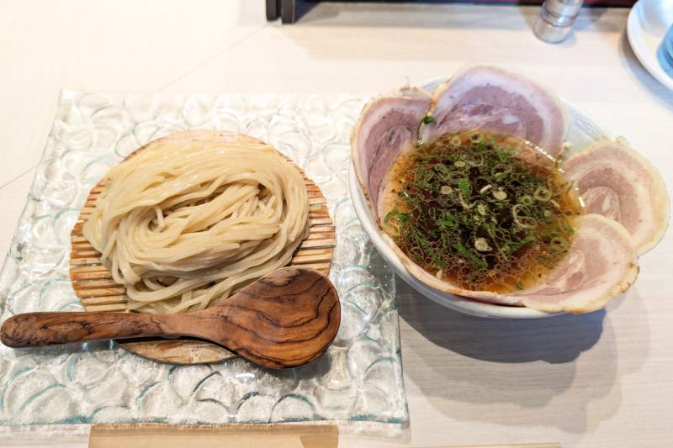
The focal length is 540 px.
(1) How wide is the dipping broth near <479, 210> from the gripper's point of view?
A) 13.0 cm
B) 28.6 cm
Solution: A)
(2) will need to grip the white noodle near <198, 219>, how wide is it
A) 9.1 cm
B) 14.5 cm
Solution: B)
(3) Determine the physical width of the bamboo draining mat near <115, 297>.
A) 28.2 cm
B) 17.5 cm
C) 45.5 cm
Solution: B)
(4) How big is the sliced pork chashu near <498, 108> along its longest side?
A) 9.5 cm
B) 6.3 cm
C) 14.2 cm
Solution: A)
